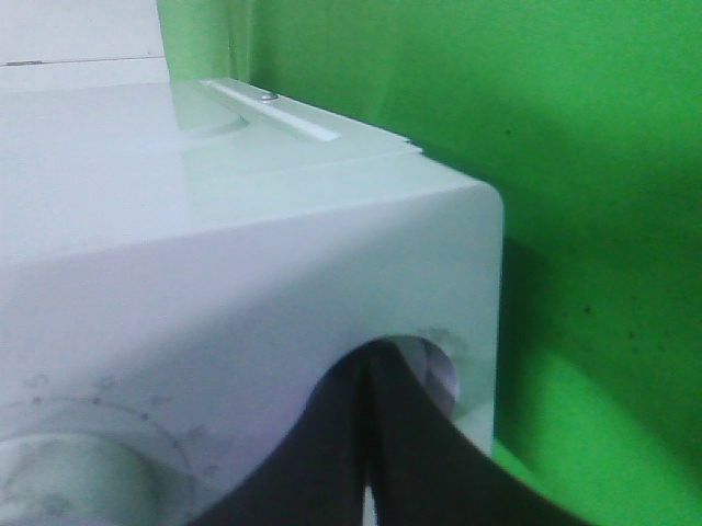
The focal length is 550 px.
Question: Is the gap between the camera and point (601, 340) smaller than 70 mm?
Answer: no

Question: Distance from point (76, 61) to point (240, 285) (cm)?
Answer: Estimated: 72.8 cm.

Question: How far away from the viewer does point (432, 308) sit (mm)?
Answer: Somewhere near 106 mm.

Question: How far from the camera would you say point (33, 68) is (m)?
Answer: I'd estimate 0.691 m.

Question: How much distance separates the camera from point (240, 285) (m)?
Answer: 0.091 m, roughly.

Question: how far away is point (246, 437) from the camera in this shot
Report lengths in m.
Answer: It's 0.100 m away.

